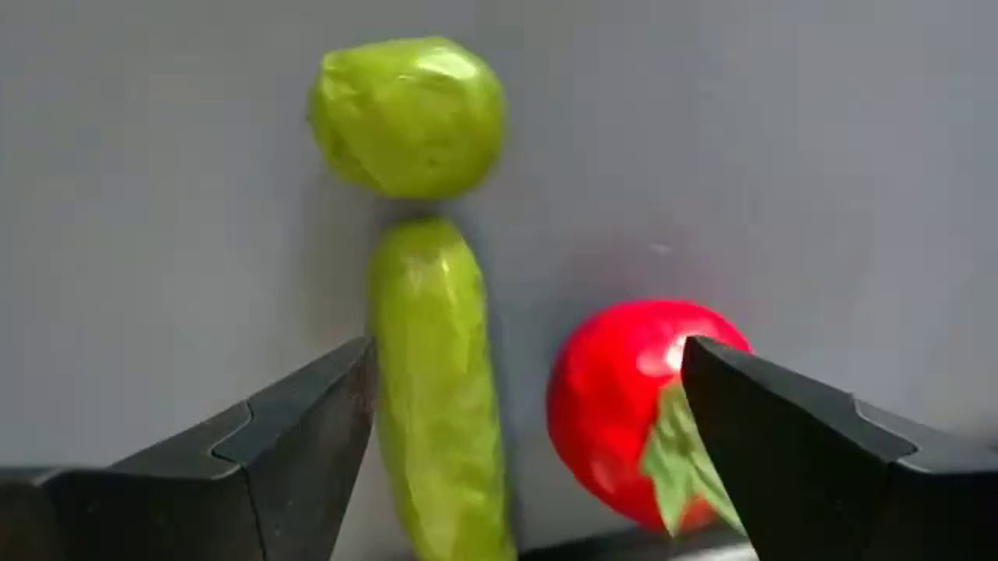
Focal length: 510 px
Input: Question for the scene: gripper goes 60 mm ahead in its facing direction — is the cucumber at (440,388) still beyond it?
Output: no
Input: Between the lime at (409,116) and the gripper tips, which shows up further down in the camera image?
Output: the gripper tips
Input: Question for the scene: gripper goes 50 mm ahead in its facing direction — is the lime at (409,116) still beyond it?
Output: no
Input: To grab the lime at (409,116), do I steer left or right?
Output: left
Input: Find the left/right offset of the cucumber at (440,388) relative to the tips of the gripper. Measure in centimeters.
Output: left: 2.7 cm
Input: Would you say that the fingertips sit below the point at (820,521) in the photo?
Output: no
